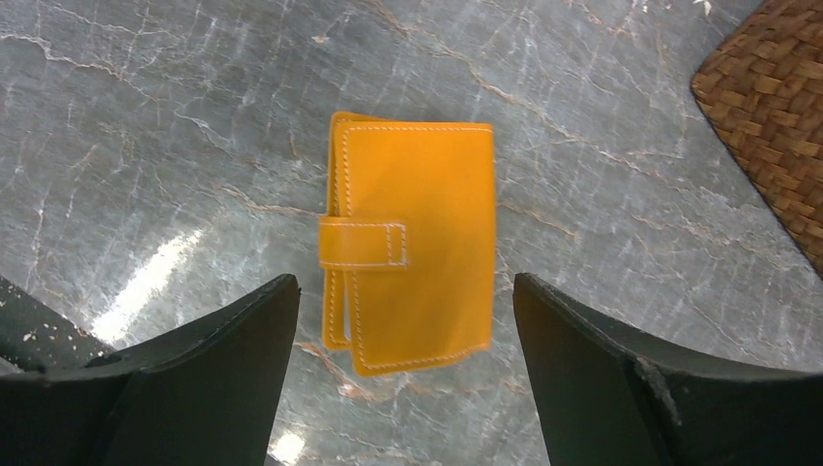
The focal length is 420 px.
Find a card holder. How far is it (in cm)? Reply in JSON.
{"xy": [407, 223], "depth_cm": 17.5}
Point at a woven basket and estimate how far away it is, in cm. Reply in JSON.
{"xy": [758, 78], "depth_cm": 20.2}
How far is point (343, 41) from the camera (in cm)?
19.3
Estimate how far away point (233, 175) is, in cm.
18.3
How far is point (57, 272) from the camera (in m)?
0.168
